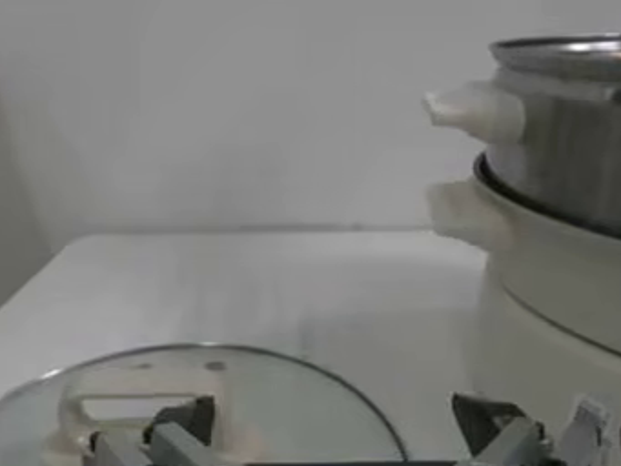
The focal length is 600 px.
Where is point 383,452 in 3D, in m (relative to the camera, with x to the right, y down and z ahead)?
(0.042, 0.128, 0.343)

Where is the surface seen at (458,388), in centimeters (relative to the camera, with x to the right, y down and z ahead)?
(10.2, 10.8, 40.9)

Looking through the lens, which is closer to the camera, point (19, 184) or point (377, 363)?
point (377, 363)

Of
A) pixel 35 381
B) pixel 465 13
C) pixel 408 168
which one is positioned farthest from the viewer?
pixel 408 168

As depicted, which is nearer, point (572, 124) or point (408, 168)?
point (572, 124)

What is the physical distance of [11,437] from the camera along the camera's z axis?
0.361m

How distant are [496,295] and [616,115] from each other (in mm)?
135

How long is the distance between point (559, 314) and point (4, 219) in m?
0.643

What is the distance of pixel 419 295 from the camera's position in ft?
1.772

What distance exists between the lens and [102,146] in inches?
26.74

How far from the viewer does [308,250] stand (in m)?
0.650

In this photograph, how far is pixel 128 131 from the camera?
2.208ft

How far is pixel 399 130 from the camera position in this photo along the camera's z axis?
2.177 ft

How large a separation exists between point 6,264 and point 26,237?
48 mm

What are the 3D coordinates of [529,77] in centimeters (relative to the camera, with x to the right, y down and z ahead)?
(10.5, -7.5, 29.3)

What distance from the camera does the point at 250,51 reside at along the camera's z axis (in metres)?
0.640

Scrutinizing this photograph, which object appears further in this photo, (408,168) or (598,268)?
(408,168)

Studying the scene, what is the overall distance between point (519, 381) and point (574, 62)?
17.2cm

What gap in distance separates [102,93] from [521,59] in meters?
0.496

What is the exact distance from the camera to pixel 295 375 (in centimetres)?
41.8

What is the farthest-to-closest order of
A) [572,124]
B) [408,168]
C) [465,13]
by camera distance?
[408,168], [465,13], [572,124]

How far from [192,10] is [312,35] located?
0.127 meters

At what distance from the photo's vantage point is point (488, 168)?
35.5 centimetres
